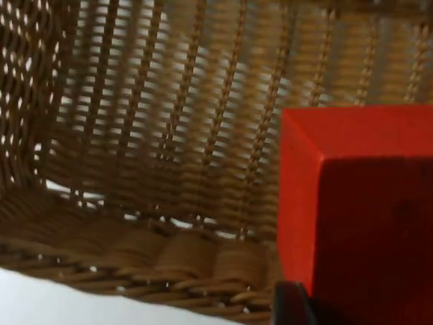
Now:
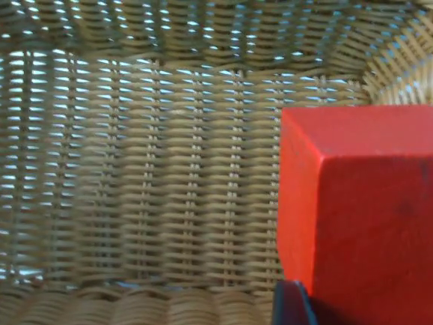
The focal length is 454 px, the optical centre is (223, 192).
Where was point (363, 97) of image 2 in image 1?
hidden
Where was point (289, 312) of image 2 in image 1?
on the gripper
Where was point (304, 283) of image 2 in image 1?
on the gripper
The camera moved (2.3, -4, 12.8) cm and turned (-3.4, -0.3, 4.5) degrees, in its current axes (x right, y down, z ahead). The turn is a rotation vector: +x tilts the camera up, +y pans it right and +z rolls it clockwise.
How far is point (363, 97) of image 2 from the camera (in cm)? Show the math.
Match in image 1: hidden, so can't triangulate
Depth by eye ≈ 27.7 cm
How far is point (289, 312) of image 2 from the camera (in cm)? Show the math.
Match in image 1: it moves with the camera, so can't triangulate
Depth by eye ≈ 9.8 cm
